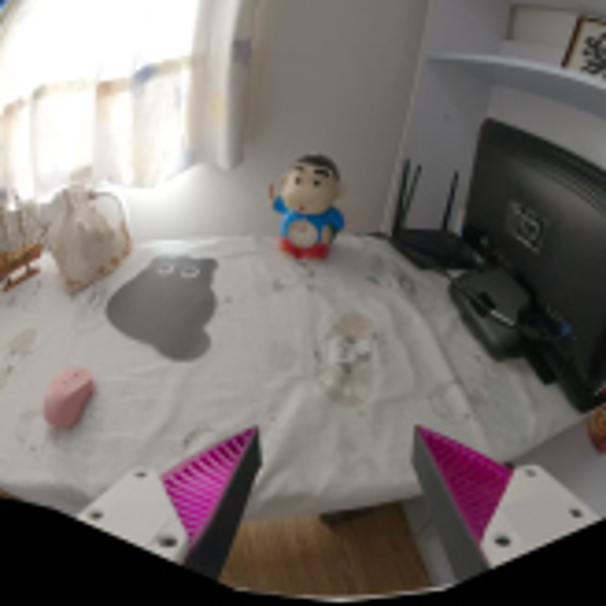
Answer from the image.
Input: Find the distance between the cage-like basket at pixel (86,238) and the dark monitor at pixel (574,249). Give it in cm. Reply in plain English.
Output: Between the cage-like basket at pixel (86,238) and the dark monitor at pixel (574,249), the distance is 86.2 cm.
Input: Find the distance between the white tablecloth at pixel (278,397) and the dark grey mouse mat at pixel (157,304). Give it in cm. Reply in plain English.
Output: Between the white tablecloth at pixel (278,397) and the dark grey mouse mat at pixel (157,304), the distance is 28.9 cm.
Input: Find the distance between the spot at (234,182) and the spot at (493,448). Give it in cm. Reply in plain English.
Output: Between the spot at (234,182) and the spot at (493,448), the distance is 90.0 cm.
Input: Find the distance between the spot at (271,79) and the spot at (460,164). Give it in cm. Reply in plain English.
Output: Between the spot at (271,79) and the spot at (460,164), the distance is 64.6 cm.
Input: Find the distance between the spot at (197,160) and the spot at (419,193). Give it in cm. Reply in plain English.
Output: Between the spot at (197,160) and the spot at (419,193), the distance is 69.0 cm.
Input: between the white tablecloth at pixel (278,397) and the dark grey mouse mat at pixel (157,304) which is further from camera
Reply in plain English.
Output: For the white tablecloth at pixel (278,397) versus the dark grey mouse mat at pixel (157,304), the deeper object is the dark grey mouse mat.
